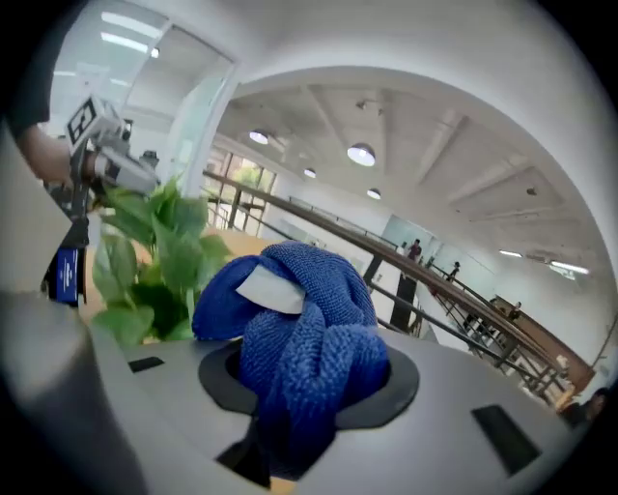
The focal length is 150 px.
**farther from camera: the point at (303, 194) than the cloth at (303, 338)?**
yes

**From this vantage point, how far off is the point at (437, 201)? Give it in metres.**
I'd estimate 4.298 m.

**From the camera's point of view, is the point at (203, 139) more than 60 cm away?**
yes

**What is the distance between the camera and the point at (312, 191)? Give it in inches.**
Estimated at 248.5 in.

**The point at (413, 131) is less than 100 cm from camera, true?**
no

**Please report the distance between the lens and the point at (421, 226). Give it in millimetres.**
4802 mm, roughly.

